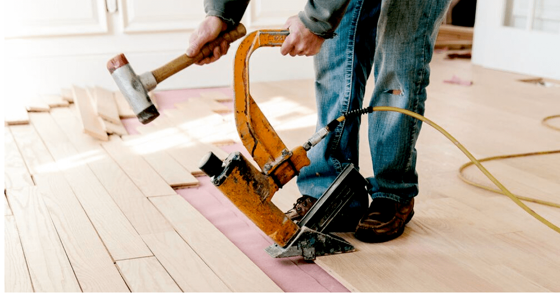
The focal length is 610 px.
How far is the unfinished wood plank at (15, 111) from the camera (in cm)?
277.7
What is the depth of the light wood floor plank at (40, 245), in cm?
151.6
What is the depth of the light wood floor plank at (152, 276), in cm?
135.8
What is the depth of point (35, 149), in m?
2.318
